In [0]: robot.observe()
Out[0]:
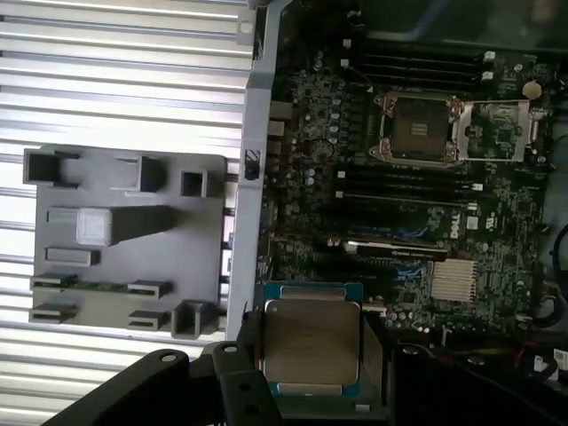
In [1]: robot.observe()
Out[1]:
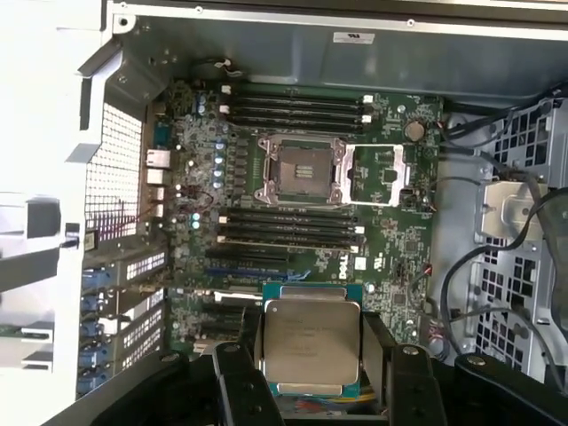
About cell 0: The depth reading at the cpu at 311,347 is sixteen centimetres.
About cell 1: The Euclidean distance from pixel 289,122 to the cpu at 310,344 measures twenty-seven centimetres.
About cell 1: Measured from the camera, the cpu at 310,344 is sixteen centimetres away.
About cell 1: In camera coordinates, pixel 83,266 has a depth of twenty-four centimetres.
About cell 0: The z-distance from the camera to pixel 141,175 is thirty-six centimetres.
